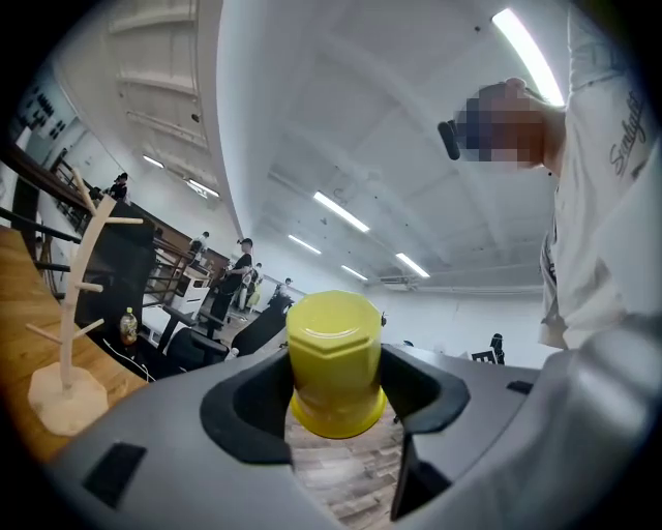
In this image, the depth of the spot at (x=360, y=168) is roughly 9.2 ft.
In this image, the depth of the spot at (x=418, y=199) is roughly 9.6 ft.
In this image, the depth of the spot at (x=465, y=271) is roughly 13.3 ft.
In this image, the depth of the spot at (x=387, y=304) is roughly 20.1 ft.
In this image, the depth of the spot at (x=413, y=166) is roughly 7.6 ft.
